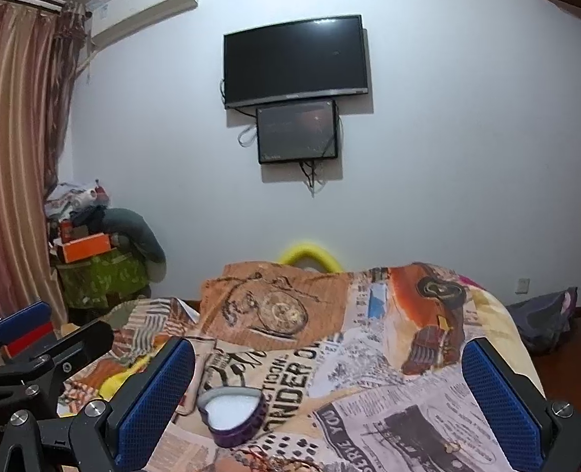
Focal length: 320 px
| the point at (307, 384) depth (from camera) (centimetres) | 45.5 |
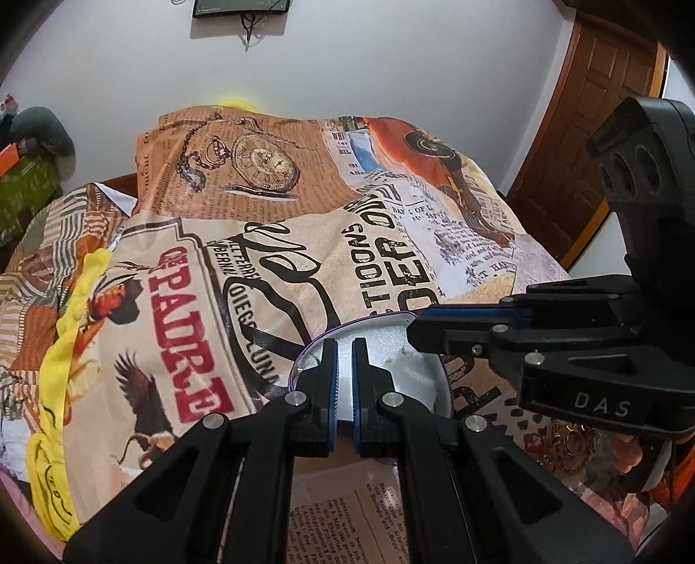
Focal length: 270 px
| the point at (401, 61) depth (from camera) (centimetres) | 100.2 |
